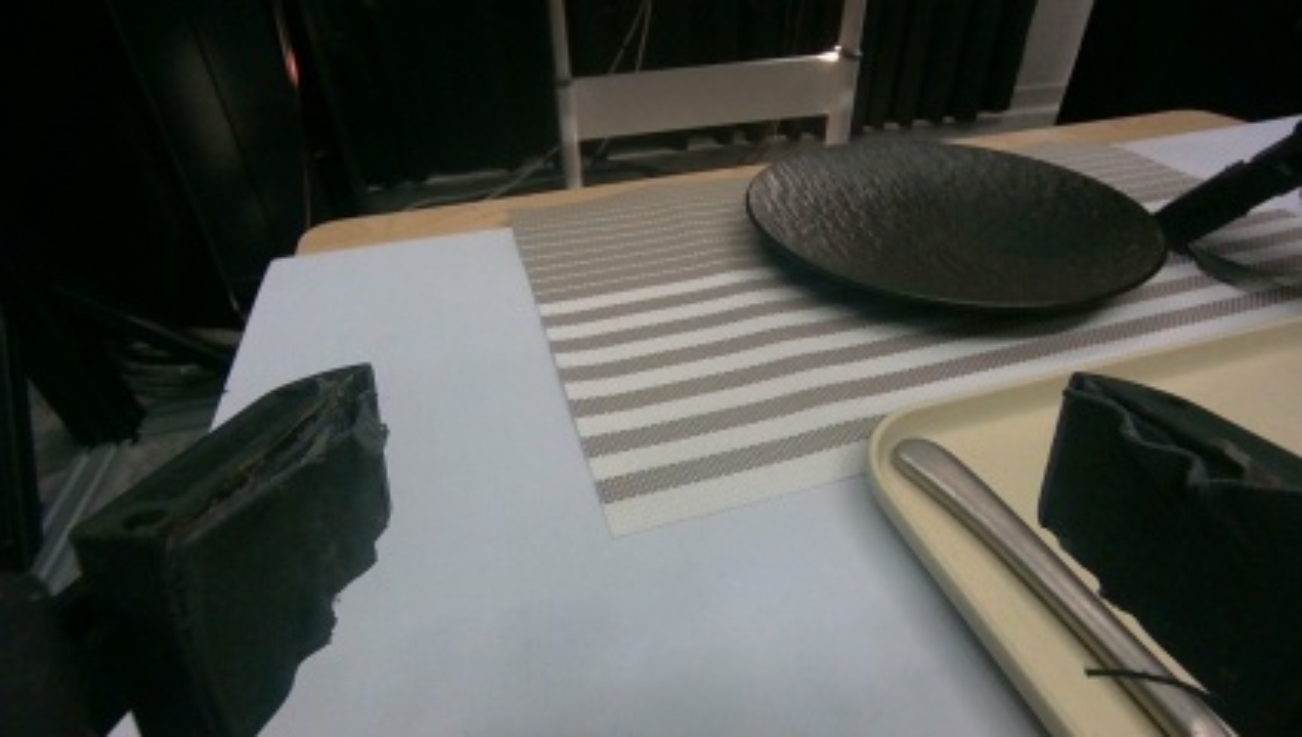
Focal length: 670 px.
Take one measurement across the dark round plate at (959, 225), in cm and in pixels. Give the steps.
Actual span ≈ 20.1 cm
Edge pixels: (747, 196), (1166, 255)
Span in pixels = √((1166 − 747)² + (255 − 196)²) = 423 px
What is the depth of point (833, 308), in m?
0.320
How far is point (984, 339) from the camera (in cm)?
29.7
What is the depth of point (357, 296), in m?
0.340
